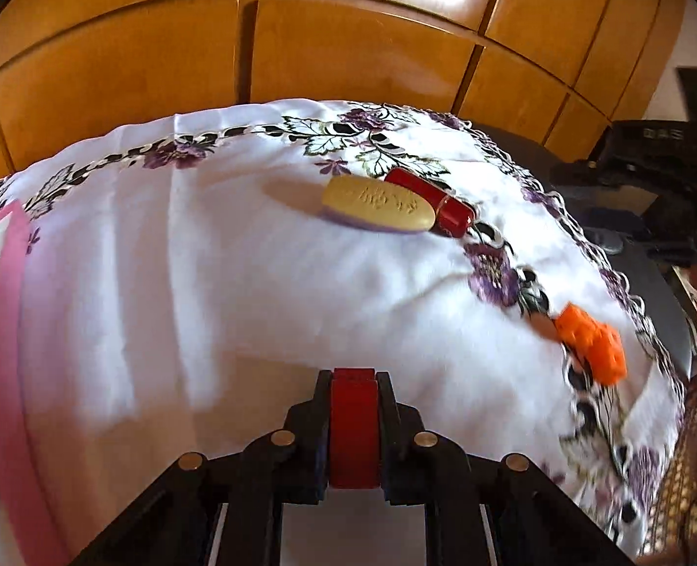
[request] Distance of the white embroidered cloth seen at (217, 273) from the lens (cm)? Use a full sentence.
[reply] In this image, the depth of the white embroidered cloth seen at (217, 273) is roughly 15.0 centimeters.
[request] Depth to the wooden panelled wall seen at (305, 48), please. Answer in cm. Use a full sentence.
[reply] The camera sees the wooden panelled wall seen at (305, 48) at a depth of 31.6 centimeters.
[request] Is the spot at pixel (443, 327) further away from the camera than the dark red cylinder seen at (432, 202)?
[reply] no
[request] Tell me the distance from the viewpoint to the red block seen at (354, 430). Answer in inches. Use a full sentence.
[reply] The estimated depth of the red block seen at (354, 430) from the camera is 3.2 inches.
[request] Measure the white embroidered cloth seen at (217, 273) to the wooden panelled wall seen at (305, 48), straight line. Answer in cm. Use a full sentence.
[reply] The straight-line distance between the white embroidered cloth seen at (217, 273) and the wooden panelled wall seen at (305, 48) is 35.8 centimeters.
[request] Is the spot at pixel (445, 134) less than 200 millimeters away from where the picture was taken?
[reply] no
